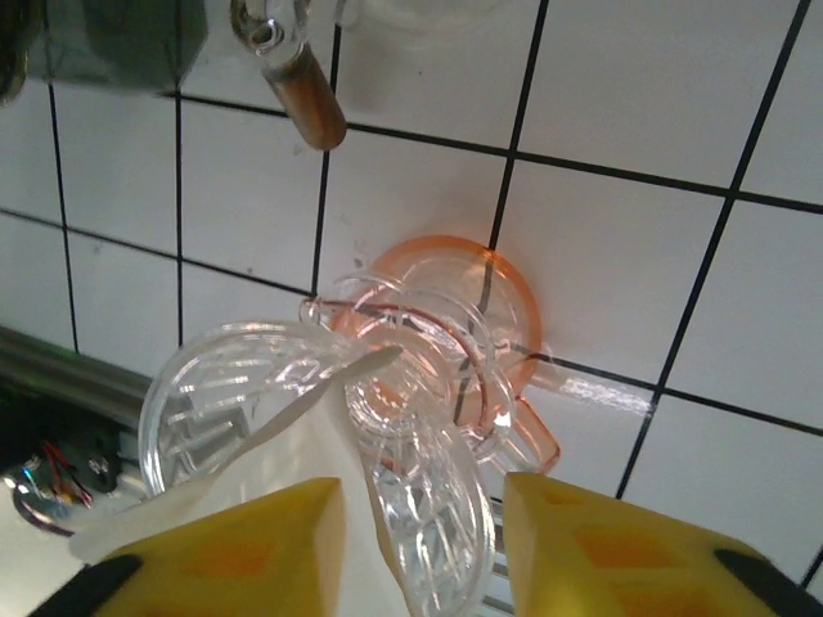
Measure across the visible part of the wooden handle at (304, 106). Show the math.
Physical size ≈ 2.0 cm
Endpoints: (289, 115), (331, 90)
Size in pixels = sqrt((331 - 289)^2 + (115 - 90)^2) = 49 px
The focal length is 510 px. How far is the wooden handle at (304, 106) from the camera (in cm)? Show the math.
Distance = focal length * physical size / size in pixels = 510 * 2.0 / 49 = 20.8 cm
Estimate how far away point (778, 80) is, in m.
0.207
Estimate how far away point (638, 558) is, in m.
0.069
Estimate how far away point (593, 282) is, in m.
0.254
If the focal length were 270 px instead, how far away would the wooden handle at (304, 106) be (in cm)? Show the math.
Distance = focal length * physical size / size in pixels = 270 * 2.0 / 49 = 11.0 cm
